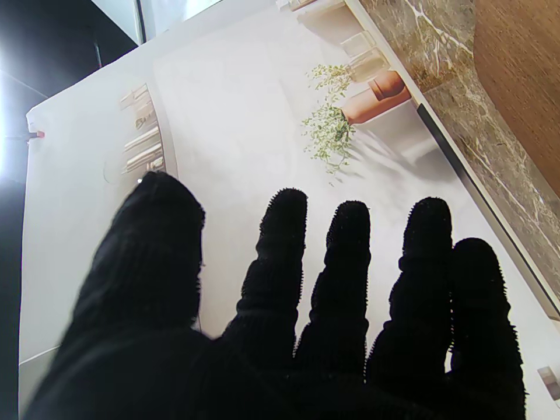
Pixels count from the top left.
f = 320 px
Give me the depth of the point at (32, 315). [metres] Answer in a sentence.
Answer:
The depth of the point at (32, 315) is 0.947 m.
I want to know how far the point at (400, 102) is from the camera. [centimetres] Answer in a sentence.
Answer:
Measured from the camera, the point at (400, 102) is 70.9 cm away.
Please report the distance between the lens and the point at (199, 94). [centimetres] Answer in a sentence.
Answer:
From the lens, the point at (199, 94) is about 99.2 cm away.
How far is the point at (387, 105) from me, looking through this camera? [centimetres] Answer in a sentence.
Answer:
The distance between the lens and the point at (387, 105) is 72.1 cm.
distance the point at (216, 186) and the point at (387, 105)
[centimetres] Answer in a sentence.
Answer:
As the crow flies, the point at (216, 186) to the point at (387, 105) is 46.8 cm.
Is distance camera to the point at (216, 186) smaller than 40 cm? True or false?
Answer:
false
